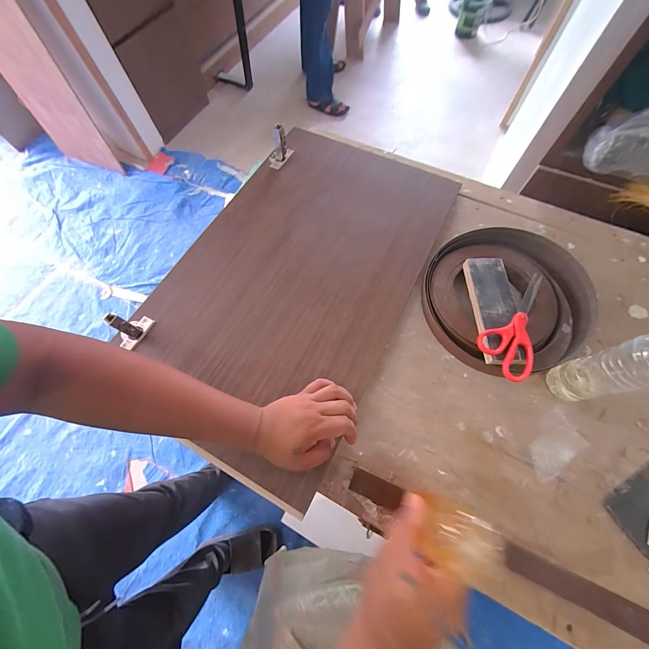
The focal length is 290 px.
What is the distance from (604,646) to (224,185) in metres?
2.013

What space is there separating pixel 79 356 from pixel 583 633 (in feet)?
2.138

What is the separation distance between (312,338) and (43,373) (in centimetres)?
31.1

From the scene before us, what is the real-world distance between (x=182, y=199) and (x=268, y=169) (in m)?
1.226

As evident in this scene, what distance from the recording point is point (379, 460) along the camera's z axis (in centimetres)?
41.3

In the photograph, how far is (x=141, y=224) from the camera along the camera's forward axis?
1.574 m

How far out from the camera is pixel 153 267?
4.799 feet

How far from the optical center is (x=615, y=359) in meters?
0.344

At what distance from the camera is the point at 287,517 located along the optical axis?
875mm

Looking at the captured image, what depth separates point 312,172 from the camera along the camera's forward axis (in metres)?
0.597

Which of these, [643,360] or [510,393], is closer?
[643,360]

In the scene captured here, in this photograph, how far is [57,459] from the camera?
1.125 meters

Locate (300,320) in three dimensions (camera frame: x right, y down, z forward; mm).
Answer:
(-40, -7, 476)

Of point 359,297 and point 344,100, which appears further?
point 344,100

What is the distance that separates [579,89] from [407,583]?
40.36 inches

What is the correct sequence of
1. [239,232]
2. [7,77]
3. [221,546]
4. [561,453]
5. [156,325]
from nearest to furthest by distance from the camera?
[561,453]
[156,325]
[239,232]
[221,546]
[7,77]

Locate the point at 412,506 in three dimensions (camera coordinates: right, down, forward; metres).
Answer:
(0.094, 0.195, 0.312)

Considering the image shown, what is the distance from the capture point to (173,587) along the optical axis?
737 millimetres

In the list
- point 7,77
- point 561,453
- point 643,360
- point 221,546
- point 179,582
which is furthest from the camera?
point 7,77

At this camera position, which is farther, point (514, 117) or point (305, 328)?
point (514, 117)

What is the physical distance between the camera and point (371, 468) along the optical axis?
0.410 meters

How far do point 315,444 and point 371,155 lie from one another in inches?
23.41

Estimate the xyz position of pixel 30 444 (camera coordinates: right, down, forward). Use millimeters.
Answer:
(-1155, 472, 1145)
